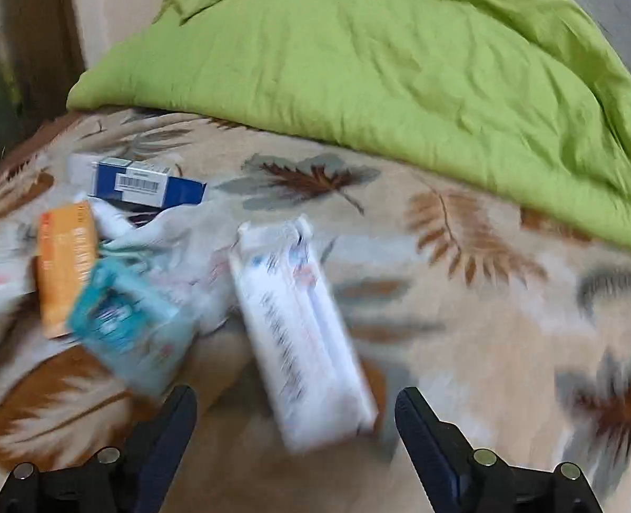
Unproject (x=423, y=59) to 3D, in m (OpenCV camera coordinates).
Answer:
(0.155, -0.288, 0.385)

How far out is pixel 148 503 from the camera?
0.054m

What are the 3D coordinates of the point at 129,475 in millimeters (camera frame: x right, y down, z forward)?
(-45, 52, 56)

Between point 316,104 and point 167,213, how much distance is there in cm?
25.7

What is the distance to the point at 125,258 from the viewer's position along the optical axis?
201 mm

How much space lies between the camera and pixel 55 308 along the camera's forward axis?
16.6 centimetres

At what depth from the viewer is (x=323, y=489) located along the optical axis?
0.133 meters

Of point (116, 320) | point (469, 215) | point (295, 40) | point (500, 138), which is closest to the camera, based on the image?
point (116, 320)

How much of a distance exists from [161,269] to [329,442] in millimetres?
154

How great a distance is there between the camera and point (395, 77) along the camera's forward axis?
0.396 metres

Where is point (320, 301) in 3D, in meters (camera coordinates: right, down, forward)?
(0.003, 0.025, 0.175)

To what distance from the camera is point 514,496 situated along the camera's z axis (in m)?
0.049

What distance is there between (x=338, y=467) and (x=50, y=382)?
0.645 ft

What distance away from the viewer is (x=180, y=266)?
0.674 feet

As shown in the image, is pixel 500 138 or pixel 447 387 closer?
pixel 447 387

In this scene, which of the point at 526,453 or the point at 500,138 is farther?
the point at 500,138

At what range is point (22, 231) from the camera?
0.262m

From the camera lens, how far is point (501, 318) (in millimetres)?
220

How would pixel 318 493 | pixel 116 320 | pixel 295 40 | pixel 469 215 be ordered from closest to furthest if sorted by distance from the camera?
pixel 318 493 → pixel 116 320 → pixel 469 215 → pixel 295 40

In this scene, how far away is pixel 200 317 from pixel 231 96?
35.7 centimetres

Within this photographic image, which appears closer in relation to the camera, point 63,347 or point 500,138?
point 63,347

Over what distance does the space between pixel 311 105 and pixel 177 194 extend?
0.215 m

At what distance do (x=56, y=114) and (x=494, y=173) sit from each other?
48.02 inches
